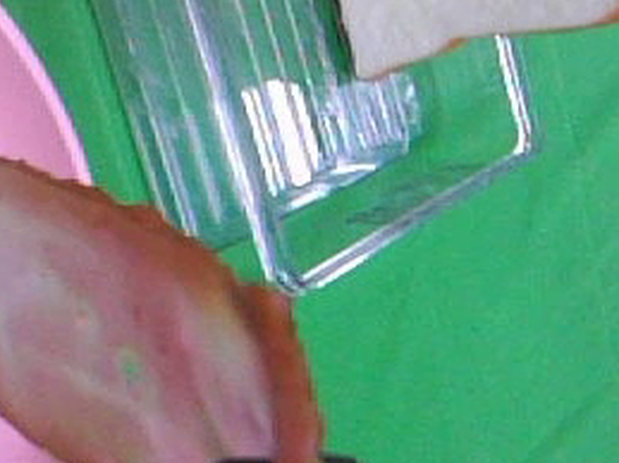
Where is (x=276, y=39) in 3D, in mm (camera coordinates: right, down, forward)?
(-11, -61, 375)

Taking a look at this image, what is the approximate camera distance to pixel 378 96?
412 mm

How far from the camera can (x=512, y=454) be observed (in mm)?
459

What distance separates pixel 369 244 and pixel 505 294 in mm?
145

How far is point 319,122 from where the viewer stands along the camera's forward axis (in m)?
0.39

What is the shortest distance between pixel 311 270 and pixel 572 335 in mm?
217

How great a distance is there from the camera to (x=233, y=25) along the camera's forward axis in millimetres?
363

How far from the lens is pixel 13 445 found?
27.4cm

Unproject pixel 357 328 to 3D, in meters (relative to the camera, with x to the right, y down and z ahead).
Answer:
(0.016, 0.032, 0.395)

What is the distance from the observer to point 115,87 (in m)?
0.33

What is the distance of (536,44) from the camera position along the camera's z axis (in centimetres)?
48.9

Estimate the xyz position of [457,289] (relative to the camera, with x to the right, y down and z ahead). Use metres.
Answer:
(0.055, 0.022, 0.438)

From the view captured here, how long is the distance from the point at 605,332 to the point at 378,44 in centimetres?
20.0

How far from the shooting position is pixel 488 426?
448 millimetres

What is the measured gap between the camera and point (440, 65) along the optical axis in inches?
17.28
